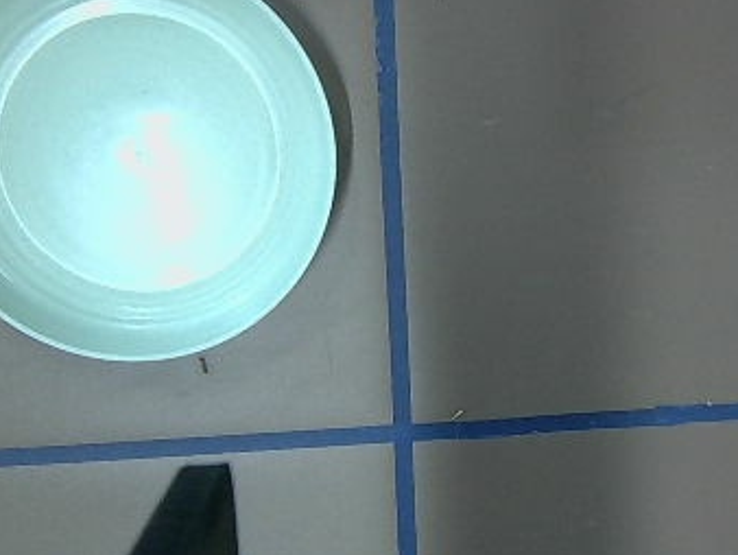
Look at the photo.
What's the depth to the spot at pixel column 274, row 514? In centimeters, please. Somewhere near 56.0 cm.
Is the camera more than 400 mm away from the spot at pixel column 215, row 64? Yes
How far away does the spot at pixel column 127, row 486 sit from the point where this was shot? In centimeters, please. Approximately 55.7 cm.
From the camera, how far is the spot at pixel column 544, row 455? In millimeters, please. Around 549 mm.
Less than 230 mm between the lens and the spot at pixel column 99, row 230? No
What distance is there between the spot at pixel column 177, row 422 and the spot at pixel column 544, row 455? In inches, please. 7.7 in
